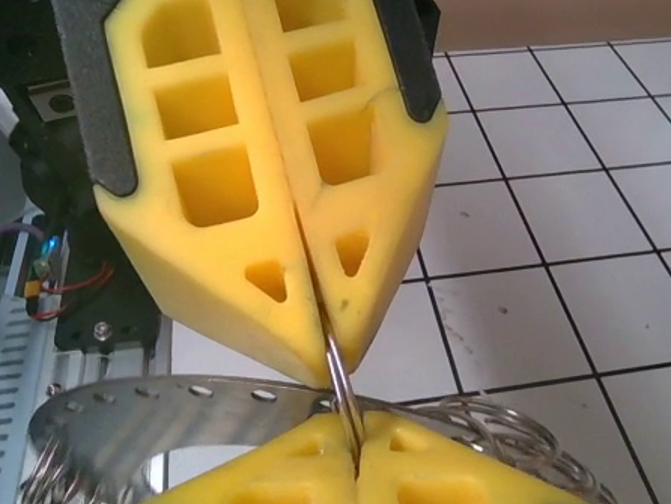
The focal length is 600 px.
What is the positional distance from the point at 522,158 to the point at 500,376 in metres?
0.235

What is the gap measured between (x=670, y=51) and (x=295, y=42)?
29.44 inches

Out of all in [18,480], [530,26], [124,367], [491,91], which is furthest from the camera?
[530,26]

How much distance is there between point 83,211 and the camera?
0.384 metres

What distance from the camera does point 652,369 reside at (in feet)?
1.401

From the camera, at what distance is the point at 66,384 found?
0.412m

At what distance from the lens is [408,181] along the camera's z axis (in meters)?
0.083

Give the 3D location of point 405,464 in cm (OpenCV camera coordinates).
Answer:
(0.9, 2.6, 7.5)

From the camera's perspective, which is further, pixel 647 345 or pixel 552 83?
pixel 552 83

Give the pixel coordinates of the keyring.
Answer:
[342,387]

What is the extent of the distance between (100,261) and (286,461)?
418 millimetres

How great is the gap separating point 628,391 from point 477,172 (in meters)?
0.231

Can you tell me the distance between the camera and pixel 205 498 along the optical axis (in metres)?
0.068

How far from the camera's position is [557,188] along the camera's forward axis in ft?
1.769

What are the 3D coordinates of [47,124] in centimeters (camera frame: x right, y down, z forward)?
(-17.3, -7.7, 35.4)

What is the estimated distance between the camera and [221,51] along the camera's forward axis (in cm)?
8.3

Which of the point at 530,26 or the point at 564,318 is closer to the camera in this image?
the point at 564,318

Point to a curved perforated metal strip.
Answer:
[163,402]

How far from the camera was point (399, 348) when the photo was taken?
17.14 inches
